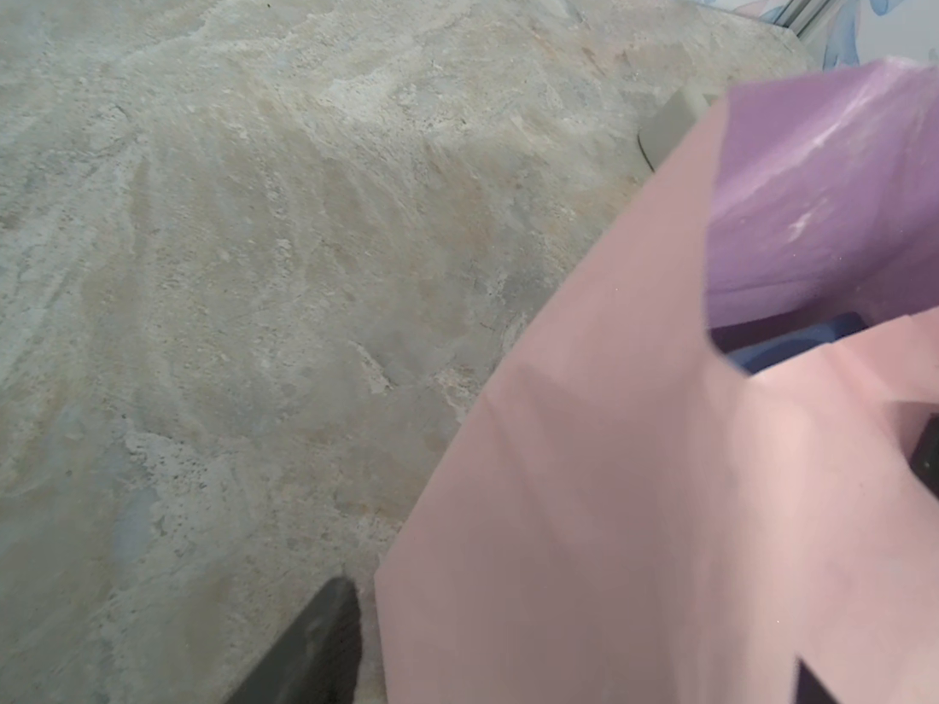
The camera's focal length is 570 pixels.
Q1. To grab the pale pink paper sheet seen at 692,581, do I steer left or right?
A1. For the pale pink paper sheet seen at 692,581, it's right.

